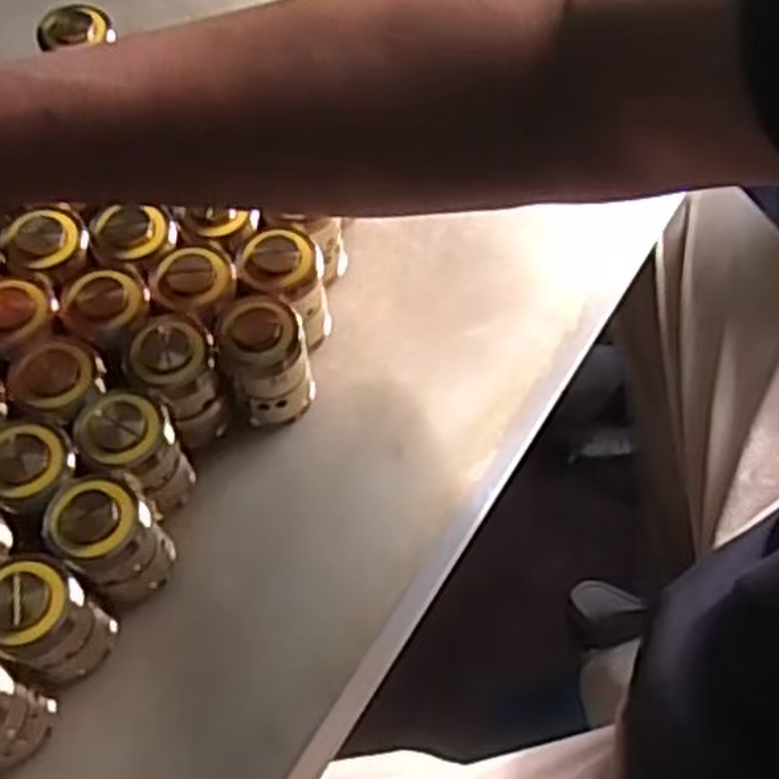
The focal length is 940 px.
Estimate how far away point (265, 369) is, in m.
0.422
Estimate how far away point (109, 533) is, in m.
0.382
